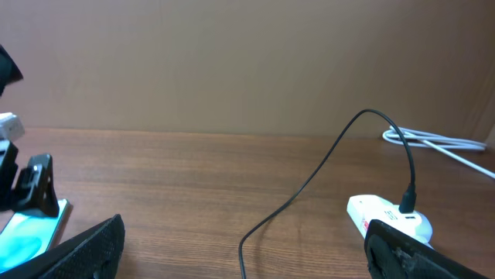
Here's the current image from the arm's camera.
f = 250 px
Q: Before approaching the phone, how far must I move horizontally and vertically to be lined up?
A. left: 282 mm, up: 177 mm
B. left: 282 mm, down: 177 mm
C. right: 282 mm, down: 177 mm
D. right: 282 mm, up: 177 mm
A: B. left: 282 mm, down: 177 mm
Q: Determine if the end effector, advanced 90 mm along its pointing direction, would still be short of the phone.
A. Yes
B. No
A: A. Yes
